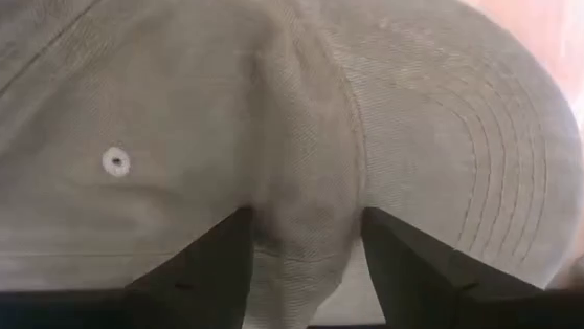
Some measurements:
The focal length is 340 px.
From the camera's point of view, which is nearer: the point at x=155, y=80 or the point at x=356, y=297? the point at x=155, y=80
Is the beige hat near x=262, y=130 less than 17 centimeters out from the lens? yep
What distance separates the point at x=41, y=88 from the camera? 9.4 centimeters
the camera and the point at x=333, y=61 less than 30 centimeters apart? yep
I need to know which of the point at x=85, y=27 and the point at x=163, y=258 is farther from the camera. the point at x=163, y=258
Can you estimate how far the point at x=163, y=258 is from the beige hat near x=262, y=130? 5.4 centimeters
